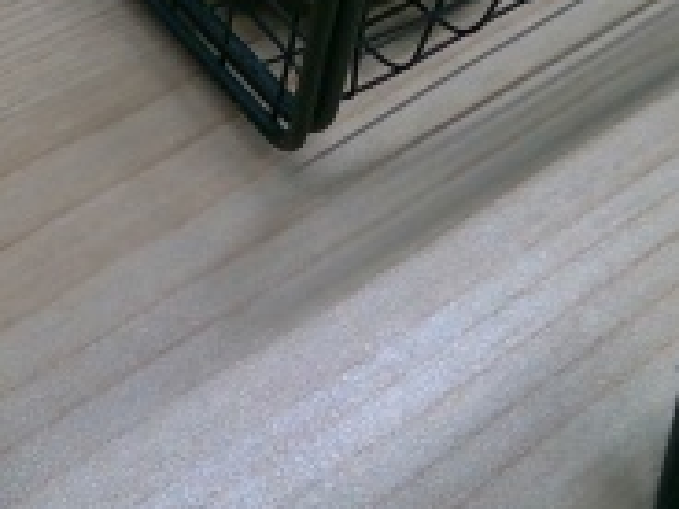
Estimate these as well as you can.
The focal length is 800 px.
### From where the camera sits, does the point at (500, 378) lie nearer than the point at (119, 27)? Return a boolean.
true

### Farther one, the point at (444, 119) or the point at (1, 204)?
the point at (444, 119)

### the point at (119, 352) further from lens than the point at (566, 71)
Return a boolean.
false

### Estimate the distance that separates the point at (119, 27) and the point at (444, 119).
5.5 centimetres

